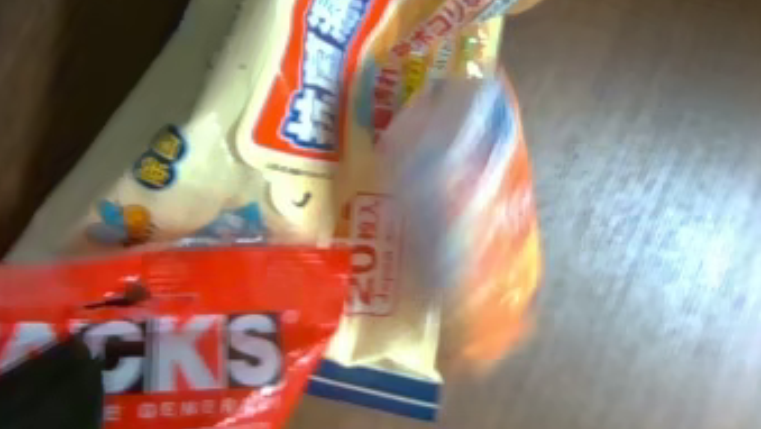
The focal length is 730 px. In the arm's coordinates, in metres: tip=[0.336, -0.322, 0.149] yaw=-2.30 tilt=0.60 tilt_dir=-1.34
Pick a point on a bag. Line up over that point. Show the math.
Bag: pixel (205, 322)
Spot straight below the gripper: (292, 262)
Error right in the image ~ -0.023 m
Error up in the image ~ -0.014 m
Image right, in the arm's axes = (cos(yaw), sin(yaw)) = (cos(-2.30), sin(-2.30)) = (-0.666, -0.746)
Image up, in the arm's axes = (-sin(yaw), cos(yaw)) = (0.746, -0.666)
Move = error right * image right + error up * image up = -0.023 * (-0.666, -0.746) + (-0.014) * (0.746, -0.666) = (0.005, 0.026) m
Target = tip + move = (0.336, -0.322) + (0.005, 0.026) = (0.341, -0.296) m
Distance to move = sqrt(0.005**2 + 0.026**2) = 0.026 m
Lined up already (within 0.02 m)? 0.026 >= 0.02, so no
